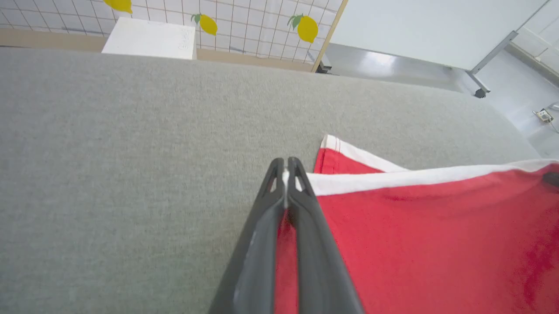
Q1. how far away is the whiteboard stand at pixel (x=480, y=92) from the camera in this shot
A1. 128.3 centimeters.

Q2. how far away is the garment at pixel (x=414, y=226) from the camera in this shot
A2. 20.3 centimeters.

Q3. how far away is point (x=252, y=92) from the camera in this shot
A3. 26.5 centimeters.

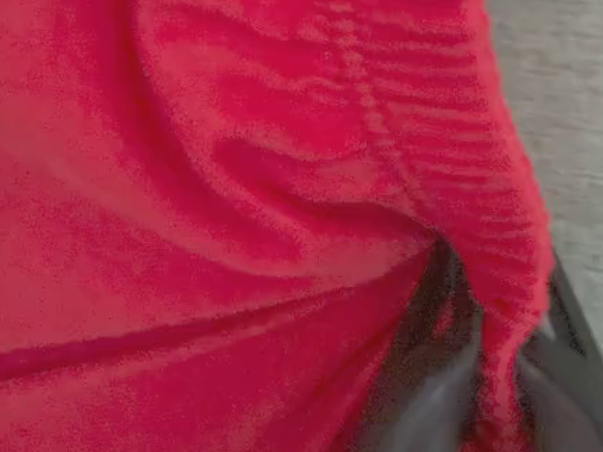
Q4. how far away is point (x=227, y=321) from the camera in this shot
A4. 10.3 centimeters.

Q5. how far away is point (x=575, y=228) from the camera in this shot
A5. 9.4 centimeters.

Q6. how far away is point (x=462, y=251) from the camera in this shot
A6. 8.9 centimeters.

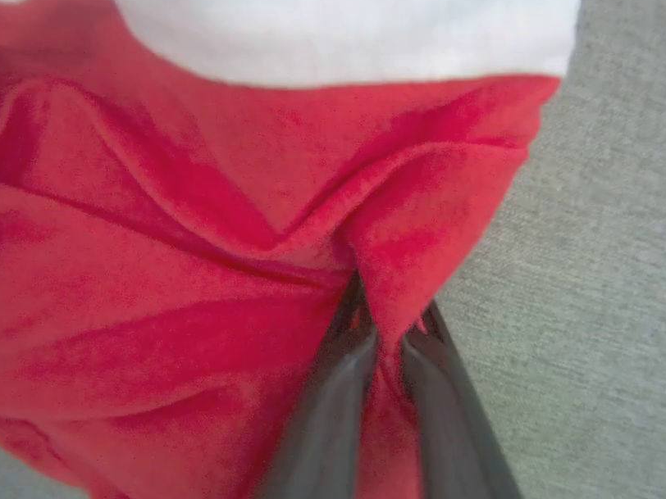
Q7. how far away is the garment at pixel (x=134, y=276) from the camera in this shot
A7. 10.2 centimeters.

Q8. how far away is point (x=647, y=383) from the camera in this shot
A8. 9.6 centimeters.

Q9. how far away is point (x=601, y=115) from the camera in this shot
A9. 9.4 centimeters.

